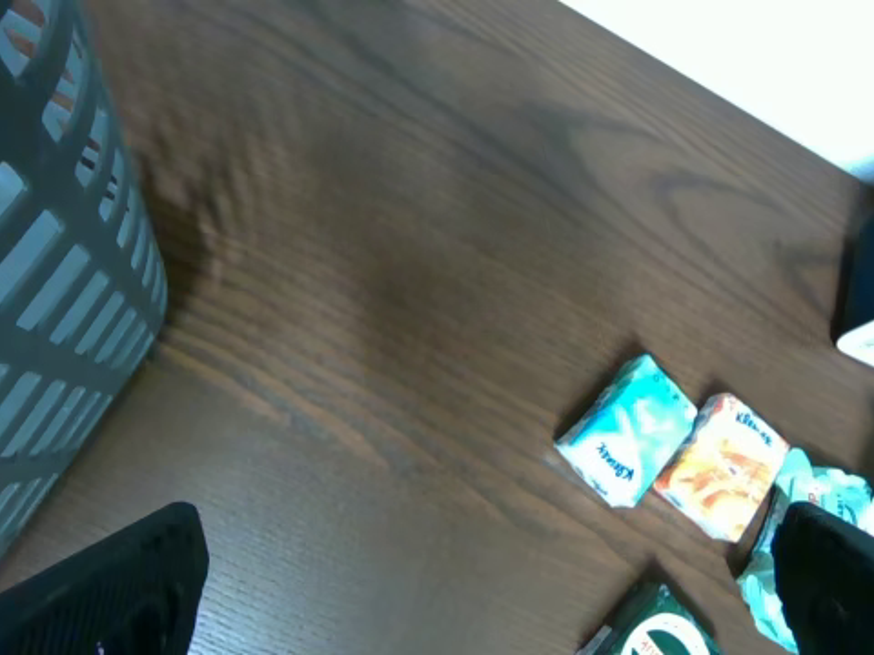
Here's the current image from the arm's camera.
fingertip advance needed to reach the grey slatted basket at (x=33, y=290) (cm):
8.2
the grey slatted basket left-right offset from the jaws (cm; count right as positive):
-12.7
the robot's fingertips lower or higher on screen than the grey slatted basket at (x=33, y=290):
lower
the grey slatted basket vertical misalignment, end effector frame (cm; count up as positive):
+0.9
